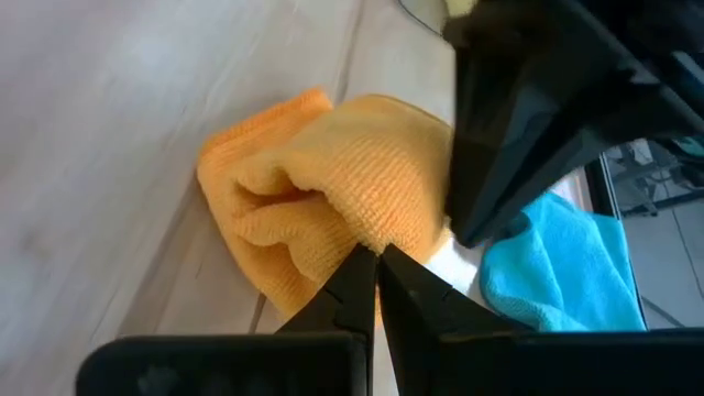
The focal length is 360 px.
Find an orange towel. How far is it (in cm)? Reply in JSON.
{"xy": [321, 176], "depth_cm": 10.7}
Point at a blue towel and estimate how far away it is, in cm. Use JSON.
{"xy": [563, 271], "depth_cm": 30.1}
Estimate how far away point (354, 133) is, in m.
0.119
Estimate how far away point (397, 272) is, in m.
0.084
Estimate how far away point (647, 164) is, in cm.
294.2
